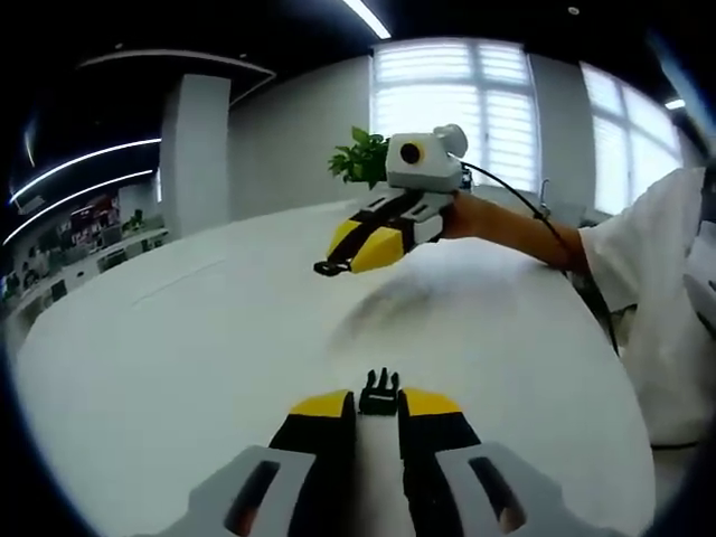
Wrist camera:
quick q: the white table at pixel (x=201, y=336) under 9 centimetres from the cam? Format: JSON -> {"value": false}
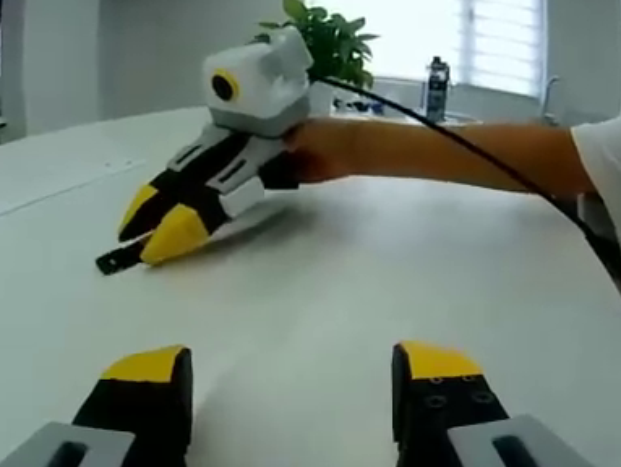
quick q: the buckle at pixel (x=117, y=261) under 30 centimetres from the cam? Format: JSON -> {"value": true}
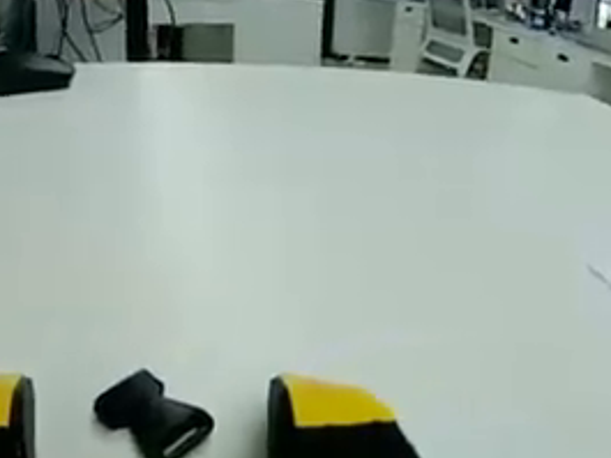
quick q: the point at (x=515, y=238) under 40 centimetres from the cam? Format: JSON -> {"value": true}
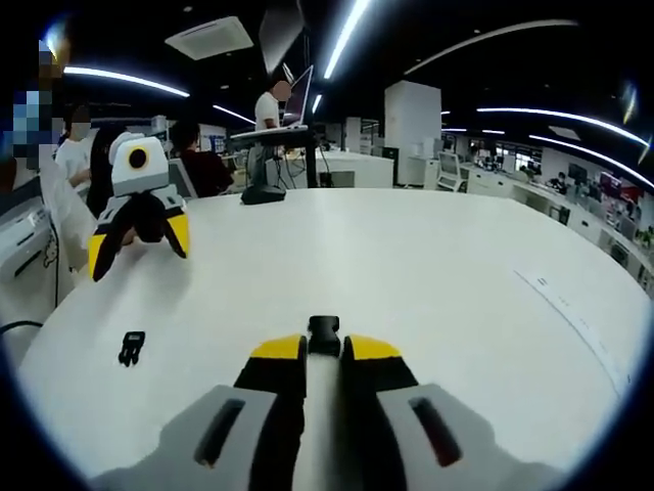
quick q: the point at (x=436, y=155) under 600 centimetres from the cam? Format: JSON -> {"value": true}
